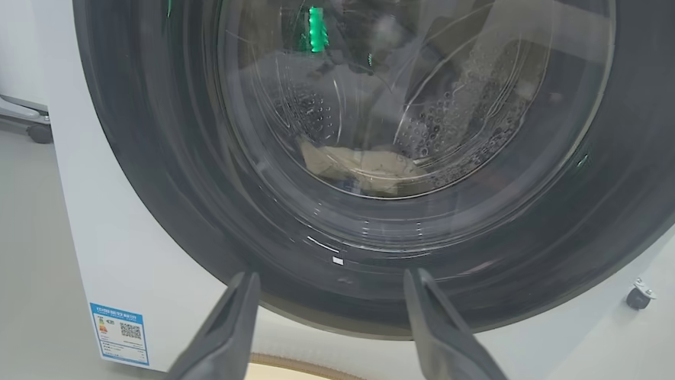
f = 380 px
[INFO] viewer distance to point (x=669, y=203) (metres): 0.245
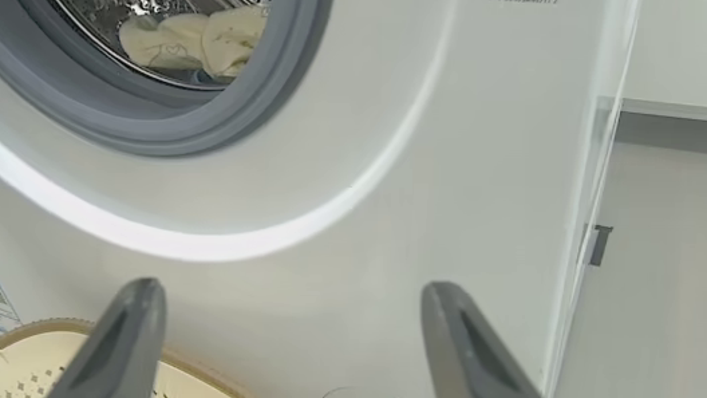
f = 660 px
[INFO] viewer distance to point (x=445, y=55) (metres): 0.299
